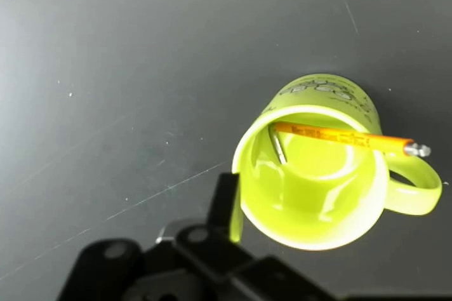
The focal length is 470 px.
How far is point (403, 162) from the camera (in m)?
0.32
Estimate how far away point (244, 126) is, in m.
0.35
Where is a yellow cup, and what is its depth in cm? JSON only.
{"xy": [311, 209], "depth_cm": 30.4}
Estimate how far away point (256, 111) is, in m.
0.35
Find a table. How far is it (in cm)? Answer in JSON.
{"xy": [32, 64], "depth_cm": 36.6}
